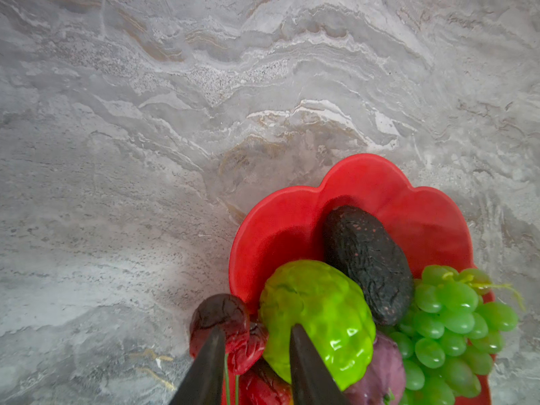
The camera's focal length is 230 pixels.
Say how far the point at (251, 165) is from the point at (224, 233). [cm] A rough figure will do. About 6 cm
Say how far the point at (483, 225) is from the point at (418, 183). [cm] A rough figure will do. About 11 cm
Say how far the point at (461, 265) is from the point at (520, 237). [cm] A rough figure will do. About 20 cm
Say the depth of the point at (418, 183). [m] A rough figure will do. About 0.27 m
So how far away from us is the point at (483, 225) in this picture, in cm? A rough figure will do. About 30 cm
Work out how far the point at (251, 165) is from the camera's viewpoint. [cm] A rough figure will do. About 20 cm
